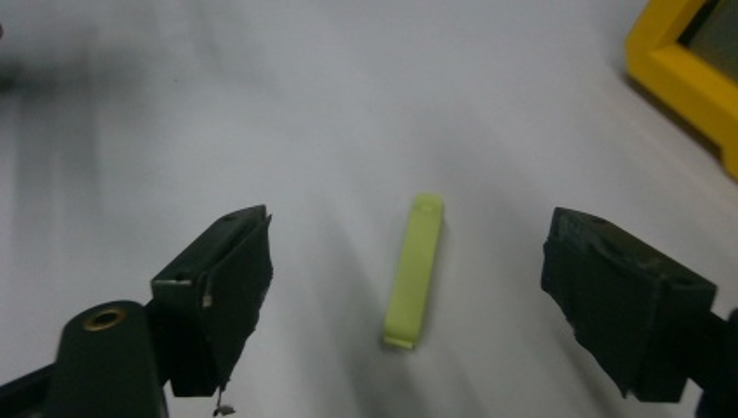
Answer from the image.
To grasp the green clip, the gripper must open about 1.4 cm.
